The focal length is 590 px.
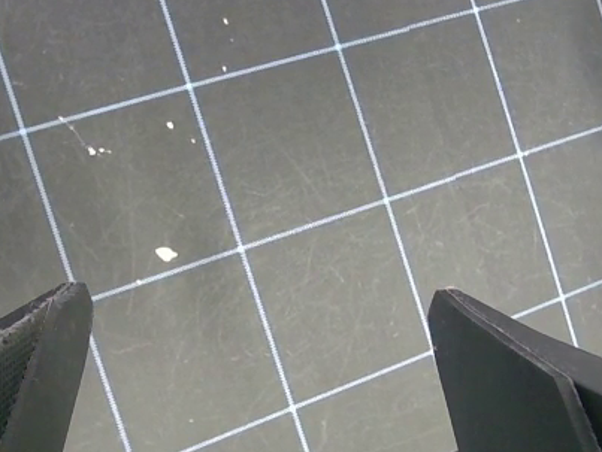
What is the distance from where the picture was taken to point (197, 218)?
36.7 centimetres

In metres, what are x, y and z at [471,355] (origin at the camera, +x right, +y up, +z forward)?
(0.035, -0.027, 0.122)

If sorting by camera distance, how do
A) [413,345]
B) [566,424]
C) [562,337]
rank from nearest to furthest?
[566,424] → [413,345] → [562,337]

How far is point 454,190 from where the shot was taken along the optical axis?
413 mm

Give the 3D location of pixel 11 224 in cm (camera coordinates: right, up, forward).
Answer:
(-17.1, 0.1, 33.8)

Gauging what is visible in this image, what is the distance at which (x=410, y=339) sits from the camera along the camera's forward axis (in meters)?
0.40

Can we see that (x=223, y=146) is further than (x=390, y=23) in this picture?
No

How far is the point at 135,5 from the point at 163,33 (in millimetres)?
24

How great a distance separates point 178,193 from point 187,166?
1.8cm

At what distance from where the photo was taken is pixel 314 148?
1.273 feet

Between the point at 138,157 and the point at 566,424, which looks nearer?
the point at 566,424

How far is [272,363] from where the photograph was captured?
375mm

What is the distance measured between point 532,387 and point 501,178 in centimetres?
35.0

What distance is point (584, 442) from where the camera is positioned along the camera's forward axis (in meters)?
0.08

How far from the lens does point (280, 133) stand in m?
0.38

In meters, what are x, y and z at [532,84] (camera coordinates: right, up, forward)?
(0.168, 0.103, 0.433)

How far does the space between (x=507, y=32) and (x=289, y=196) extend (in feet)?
0.67

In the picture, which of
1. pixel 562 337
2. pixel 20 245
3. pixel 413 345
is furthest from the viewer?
pixel 562 337

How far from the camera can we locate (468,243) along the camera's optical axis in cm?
41.5

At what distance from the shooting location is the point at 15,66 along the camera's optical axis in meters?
0.34

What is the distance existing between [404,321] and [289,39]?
203 mm

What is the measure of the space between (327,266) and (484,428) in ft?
0.90

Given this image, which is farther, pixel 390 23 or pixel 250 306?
pixel 390 23
